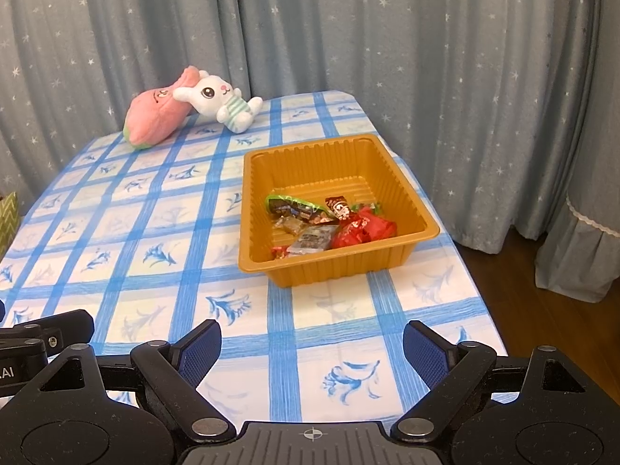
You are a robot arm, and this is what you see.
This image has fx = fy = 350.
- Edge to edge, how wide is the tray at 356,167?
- 21.7 cm.
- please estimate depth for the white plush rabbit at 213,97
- 70.2 cm.
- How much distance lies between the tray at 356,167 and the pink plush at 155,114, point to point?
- 48.8 cm.
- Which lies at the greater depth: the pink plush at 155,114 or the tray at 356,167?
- The pink plush.
